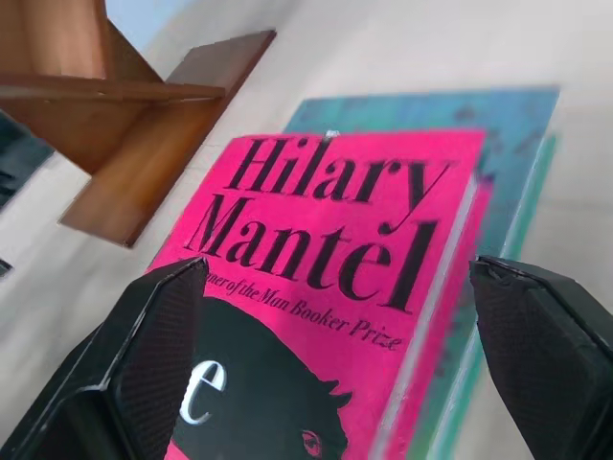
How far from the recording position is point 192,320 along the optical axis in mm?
91

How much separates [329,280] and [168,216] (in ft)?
0.785

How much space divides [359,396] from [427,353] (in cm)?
2.9

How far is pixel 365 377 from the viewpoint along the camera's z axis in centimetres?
11.9

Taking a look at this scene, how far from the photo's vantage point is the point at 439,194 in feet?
0.467

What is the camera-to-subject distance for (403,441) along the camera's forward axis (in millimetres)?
121

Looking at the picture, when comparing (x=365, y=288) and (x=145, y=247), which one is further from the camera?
(x=145, y=247)

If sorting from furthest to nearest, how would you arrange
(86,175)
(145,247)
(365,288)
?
(86,175), (145,247), (365,288)

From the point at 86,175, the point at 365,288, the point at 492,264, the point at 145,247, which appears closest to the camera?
the point at 492,264

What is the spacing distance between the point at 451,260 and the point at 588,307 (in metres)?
0.063

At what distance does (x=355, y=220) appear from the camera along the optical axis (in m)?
0.154

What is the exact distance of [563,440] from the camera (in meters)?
0.063

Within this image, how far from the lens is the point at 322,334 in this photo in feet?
0.438

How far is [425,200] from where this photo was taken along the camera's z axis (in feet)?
0.471

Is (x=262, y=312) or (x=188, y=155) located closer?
(x=262, y=312)

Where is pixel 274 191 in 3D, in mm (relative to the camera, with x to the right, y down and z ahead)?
(-14, -20, 192)

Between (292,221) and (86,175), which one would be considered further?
(86,175)

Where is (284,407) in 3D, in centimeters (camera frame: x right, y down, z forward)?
(-0.5, 6.0, 12.6)

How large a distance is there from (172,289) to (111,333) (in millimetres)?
16

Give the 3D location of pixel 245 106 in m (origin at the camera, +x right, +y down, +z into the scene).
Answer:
(-0.057, -0.125, 0.385)

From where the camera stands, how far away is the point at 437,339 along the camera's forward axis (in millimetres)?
128

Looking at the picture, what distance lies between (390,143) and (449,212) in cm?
4.8

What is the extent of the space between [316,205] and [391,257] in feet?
0.155
